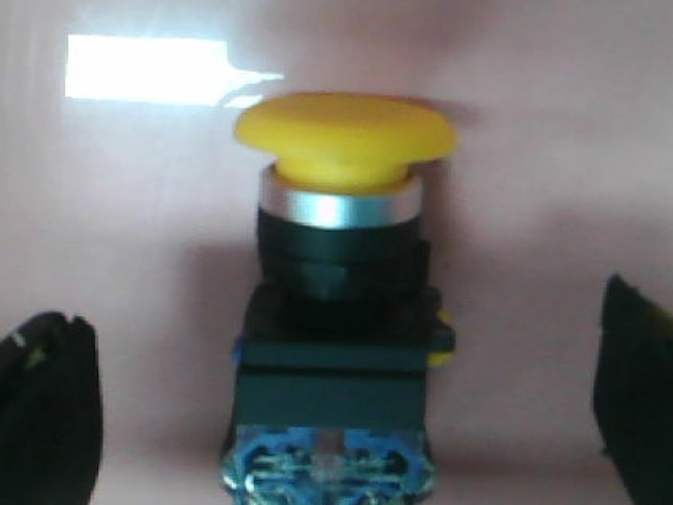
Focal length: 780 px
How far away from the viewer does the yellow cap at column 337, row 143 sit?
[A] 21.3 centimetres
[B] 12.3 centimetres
B
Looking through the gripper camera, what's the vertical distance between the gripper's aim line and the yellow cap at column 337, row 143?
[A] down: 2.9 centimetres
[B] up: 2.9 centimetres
B
